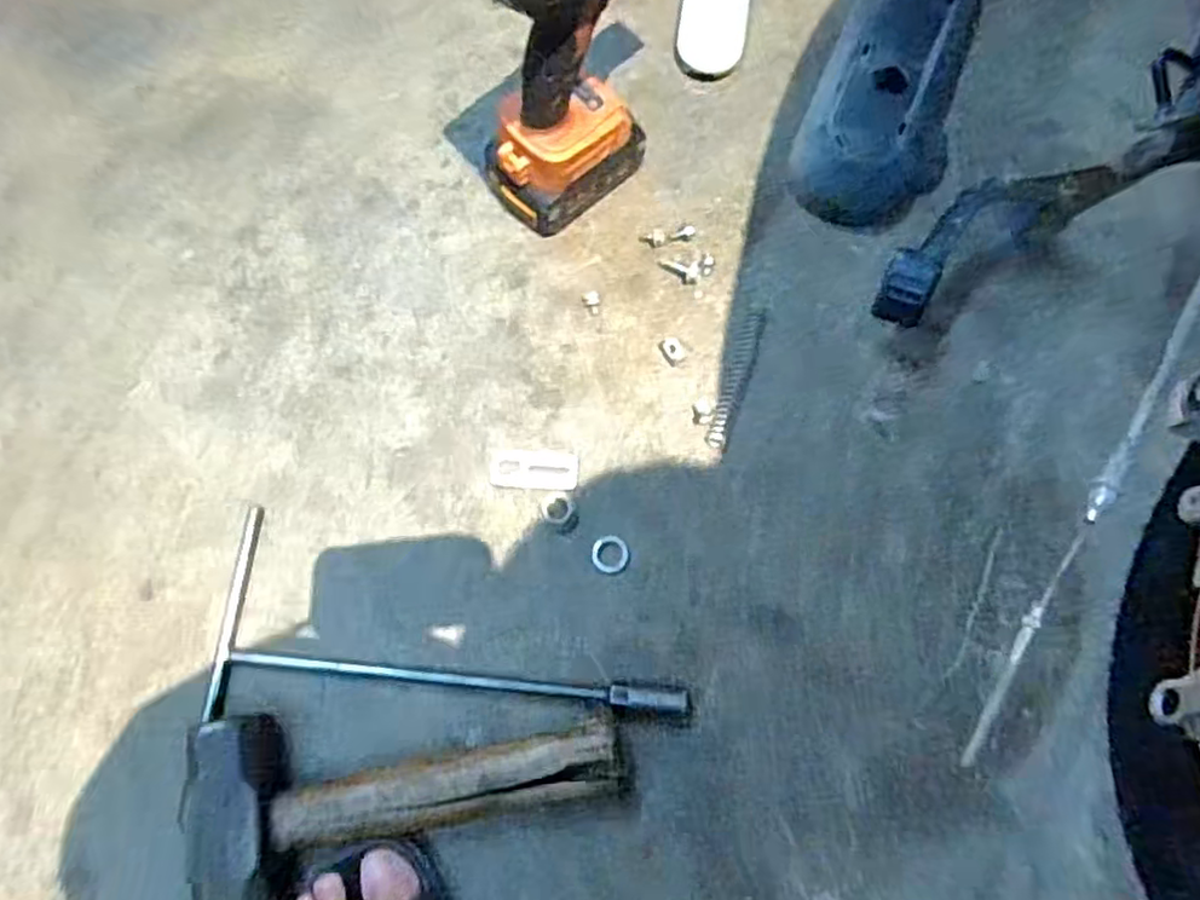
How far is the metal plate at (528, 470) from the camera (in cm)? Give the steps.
Opposite edges: (488, 470), (579, 471)
Physical span ≈ 6.3 cm
Apparent span = √((579 - 488)² + (471 - 470)²) = 91 px
Focal length ≈ 760 px
Depth = focal length × physical span / apparent span = 760 × 6.3 / 91 = 52.6 cm
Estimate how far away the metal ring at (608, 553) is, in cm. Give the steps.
Opposite edges: (590, 555), (630, 555)
Physical span ≈ 2.7 cm
Apparent span = 630 - 590 = 40 px
Depth = focal length × physical span / apparent span = 760 × 2.7 / 40 = 51.3 cm
